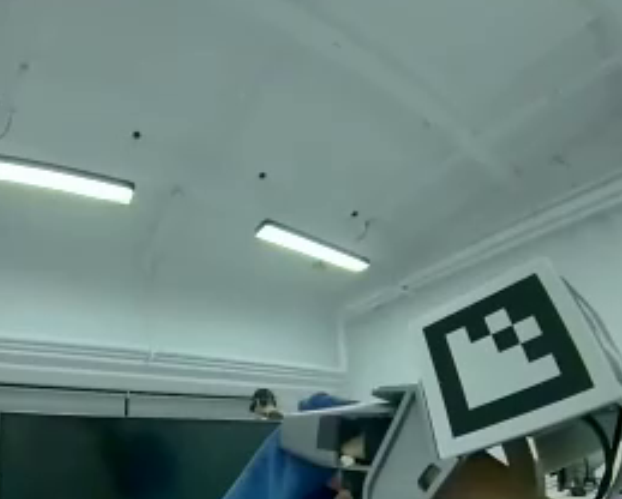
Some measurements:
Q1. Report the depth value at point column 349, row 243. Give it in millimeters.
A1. Looks like 4127 millimeters.

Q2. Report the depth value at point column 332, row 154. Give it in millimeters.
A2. Looks like 3153 millimeters.

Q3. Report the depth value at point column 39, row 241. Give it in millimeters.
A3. Looks like 3086 millimeters.

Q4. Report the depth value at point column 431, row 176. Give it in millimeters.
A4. Looks like 3343 millimeters.

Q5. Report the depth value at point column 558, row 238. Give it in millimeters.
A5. Looks like 2958 millimeters.

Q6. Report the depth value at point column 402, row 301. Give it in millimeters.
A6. Looks like 4060 millimeters.

